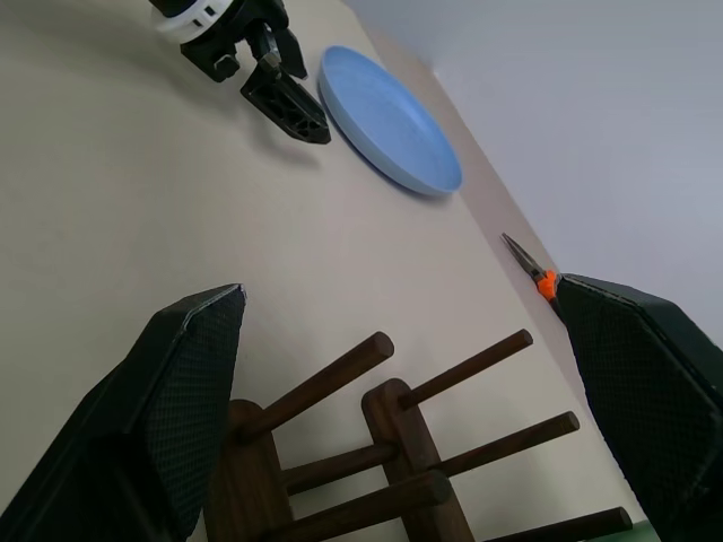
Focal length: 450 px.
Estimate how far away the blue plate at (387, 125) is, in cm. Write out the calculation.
True size ≈ 18.8 cm
Edge pixels: (323, 55), (449, 192)
Size in the image = sqrt((449 - 323)^2 + (192 - 55)^2) = 186 px
Depth = focal length * true size / size in the image = 450 * 18.8 / 186 = 45.5 cm
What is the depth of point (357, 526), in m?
0.126
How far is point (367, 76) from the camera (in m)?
0.499
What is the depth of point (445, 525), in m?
0.207
